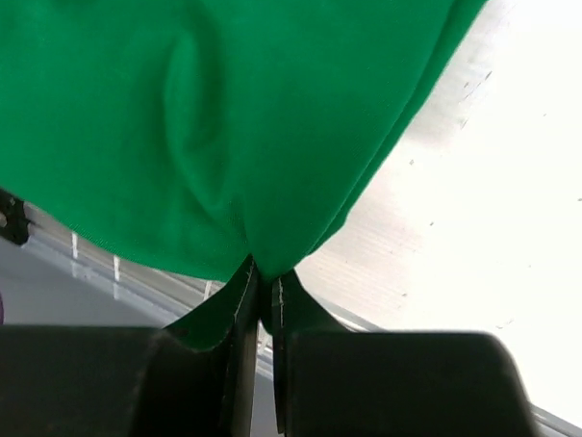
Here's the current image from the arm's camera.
1. Say the depth of the spot at pixel [487, 330].
Along the camera's viewing axis, the spot at pixel [487, 330] is 266 mm out.
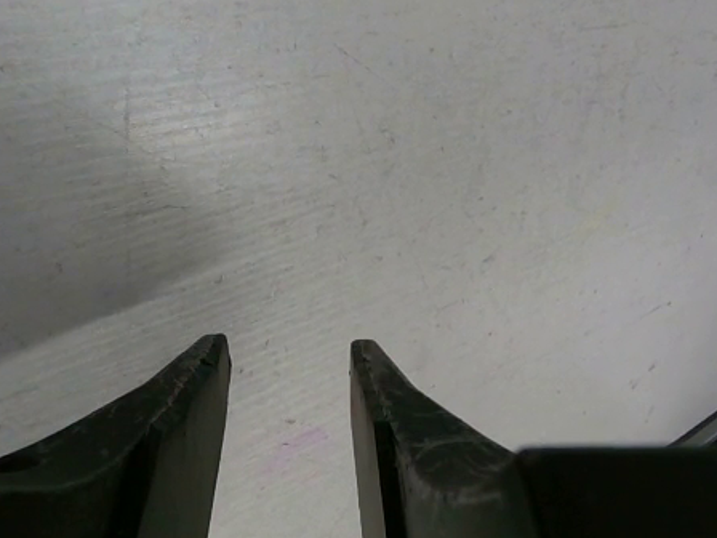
2. Say the depth of the spot at pixel [84, 429].
Along the camera's viewing axis, the spot at pixel [84, 429] is 87 mm out.
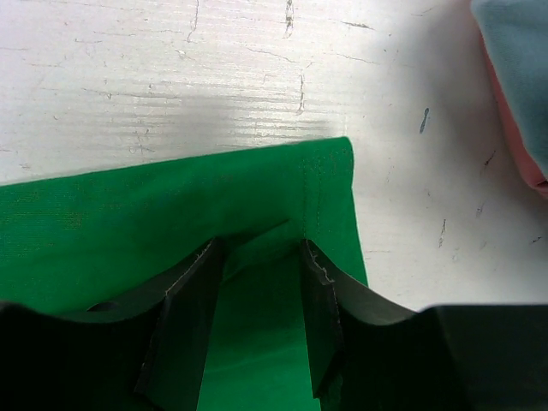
3. Say the depth of the blue-grey cloth at [519, 51].
Along the camera's viewing axis, the blue-grey cloth at [519, 51] is 107 mm out.
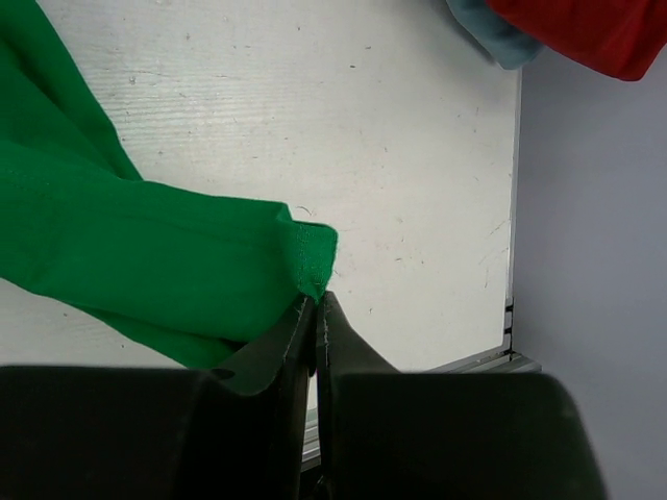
4. Say the depth of the red t-shirt at [584, 26].
Along the camera's viewing axis, the red t-shirt at [584, 26] is 264 mm out.
